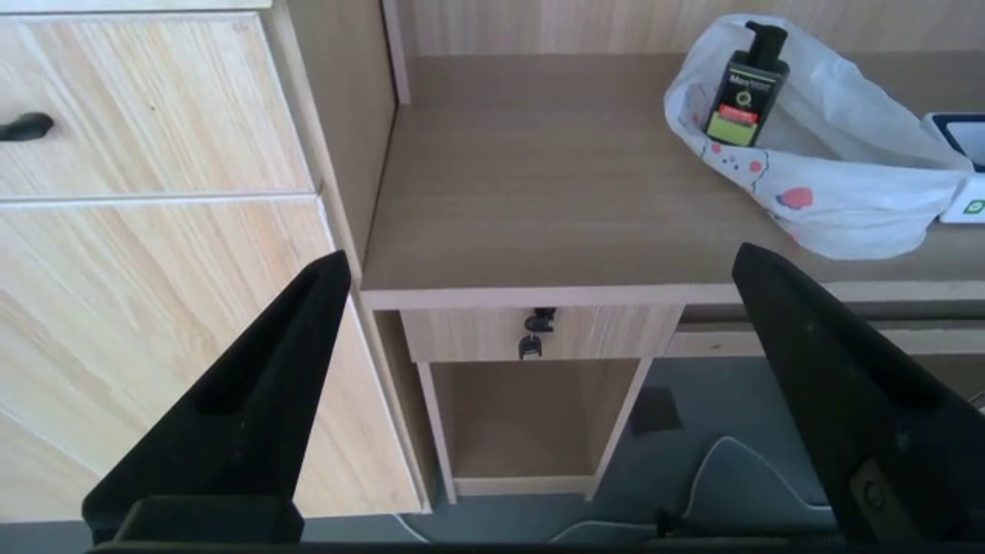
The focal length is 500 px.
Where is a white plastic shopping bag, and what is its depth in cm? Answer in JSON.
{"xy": [847, 171], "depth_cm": 45.7}
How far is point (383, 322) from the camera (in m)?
0.553
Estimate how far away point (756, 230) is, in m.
0.527
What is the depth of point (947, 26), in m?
0.751
